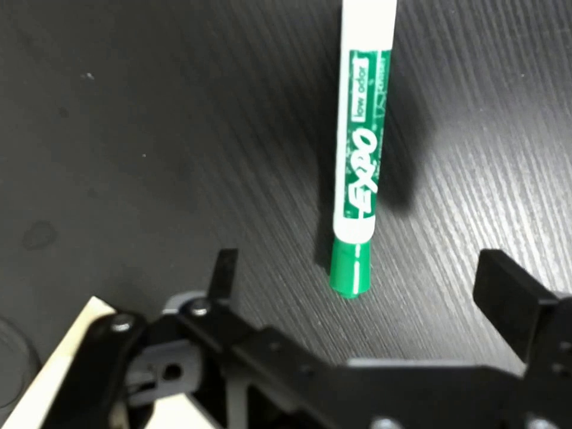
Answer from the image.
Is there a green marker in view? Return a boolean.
True
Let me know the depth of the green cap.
About 17.9 centimetres
